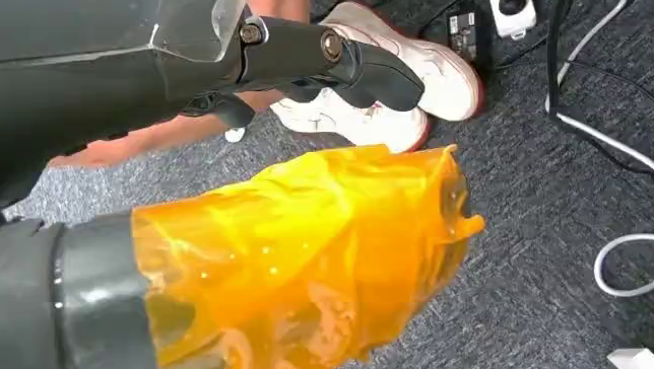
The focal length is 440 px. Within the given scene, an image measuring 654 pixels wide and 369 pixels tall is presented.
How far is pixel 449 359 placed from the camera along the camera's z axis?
0.542 m

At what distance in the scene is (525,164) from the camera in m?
0.574

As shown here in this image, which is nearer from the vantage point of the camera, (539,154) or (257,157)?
(539,154)

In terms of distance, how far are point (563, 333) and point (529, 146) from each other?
9.21 inches

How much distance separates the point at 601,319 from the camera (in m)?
0.487

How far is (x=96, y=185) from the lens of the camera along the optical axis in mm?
955

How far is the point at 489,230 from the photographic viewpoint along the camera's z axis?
568 millimetres

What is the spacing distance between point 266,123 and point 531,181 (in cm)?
45.0

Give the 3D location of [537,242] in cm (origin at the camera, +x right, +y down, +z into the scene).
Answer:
(25.8, 7.2, 54.0)

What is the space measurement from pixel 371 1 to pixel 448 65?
26.8 cm

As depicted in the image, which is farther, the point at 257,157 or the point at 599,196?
the point at 257,157

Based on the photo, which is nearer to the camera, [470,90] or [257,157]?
[470,90]

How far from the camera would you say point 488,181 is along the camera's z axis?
1.929 feet

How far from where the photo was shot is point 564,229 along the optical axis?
0.531 m

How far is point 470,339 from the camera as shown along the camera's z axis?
0.538m

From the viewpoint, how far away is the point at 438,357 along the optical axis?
0.549 metres

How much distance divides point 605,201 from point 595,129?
3.63 inches

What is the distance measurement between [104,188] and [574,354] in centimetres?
91.3

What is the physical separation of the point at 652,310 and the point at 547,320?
0.102 m

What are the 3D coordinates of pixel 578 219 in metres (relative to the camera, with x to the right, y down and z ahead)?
(0.299, 0.042, 0.528)

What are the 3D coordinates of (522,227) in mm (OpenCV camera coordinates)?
(244, 55, 552)
